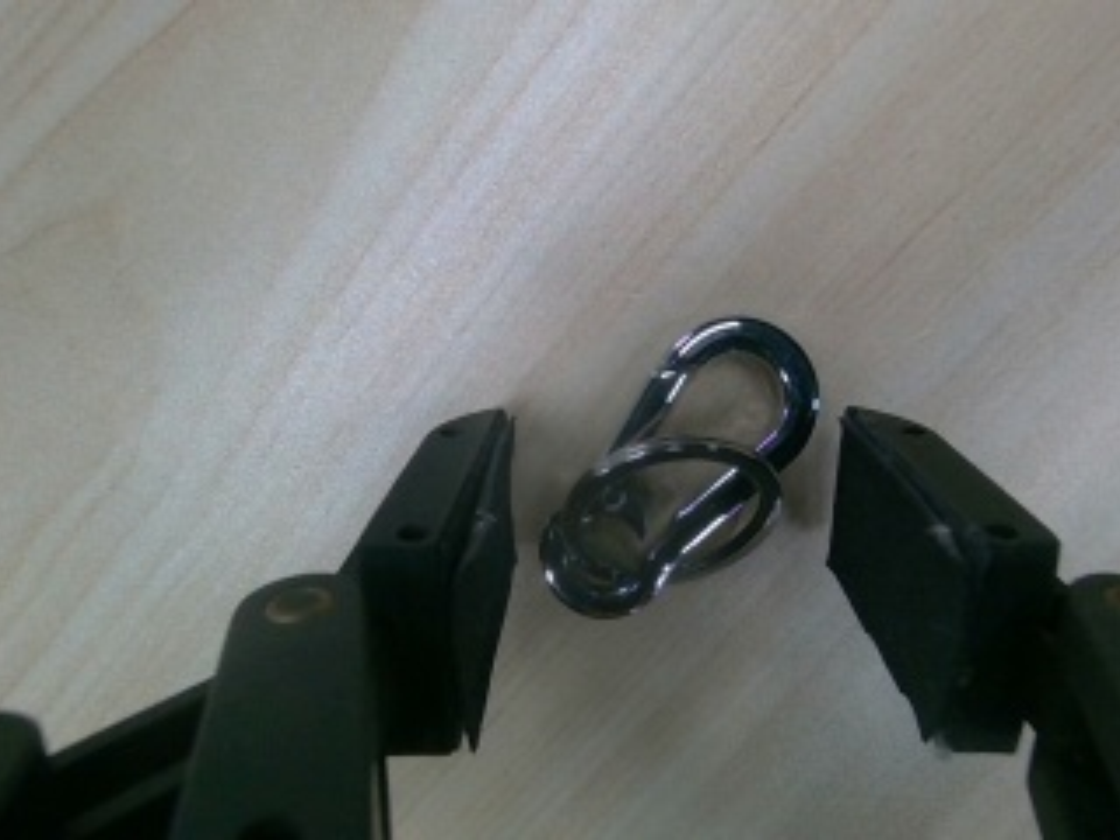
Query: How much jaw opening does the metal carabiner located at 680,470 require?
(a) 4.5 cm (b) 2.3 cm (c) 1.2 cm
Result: (b)
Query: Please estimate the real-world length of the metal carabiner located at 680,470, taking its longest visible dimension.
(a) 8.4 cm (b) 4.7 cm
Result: (b)
